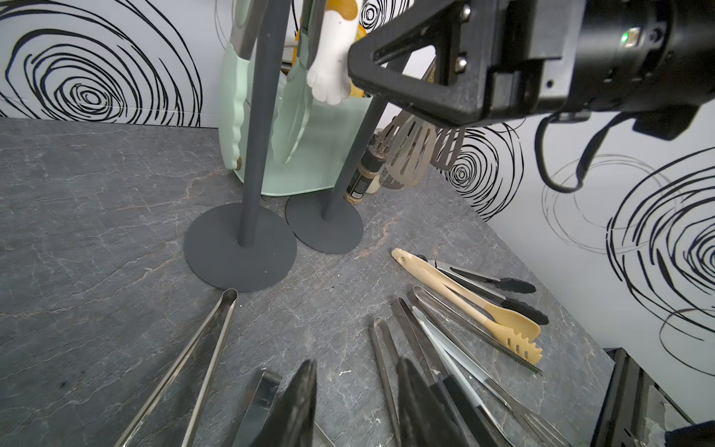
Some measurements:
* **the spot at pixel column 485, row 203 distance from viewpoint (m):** 0.714
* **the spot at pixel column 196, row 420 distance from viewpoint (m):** 0.215
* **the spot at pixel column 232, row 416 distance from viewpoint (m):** 0.232
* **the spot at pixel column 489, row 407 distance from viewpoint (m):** 0.336
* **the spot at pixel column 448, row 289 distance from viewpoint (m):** 0.413
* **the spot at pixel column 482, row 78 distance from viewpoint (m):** 0.127
